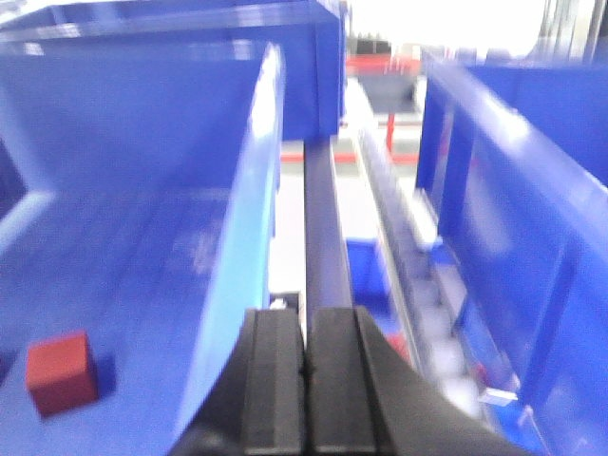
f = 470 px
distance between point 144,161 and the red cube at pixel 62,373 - 11.5 in.
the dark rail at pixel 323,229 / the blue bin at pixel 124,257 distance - 7.6 in.
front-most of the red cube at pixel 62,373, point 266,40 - The red cube at pixel 62,373.
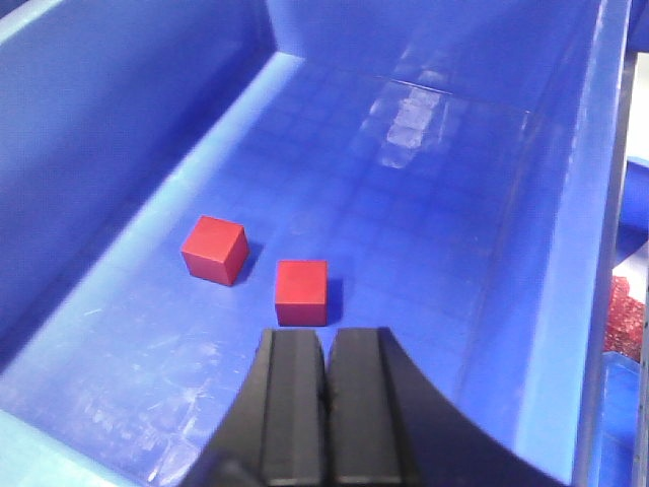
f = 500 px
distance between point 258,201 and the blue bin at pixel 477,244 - 7.6 in.
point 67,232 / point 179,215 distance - 3.5 in.
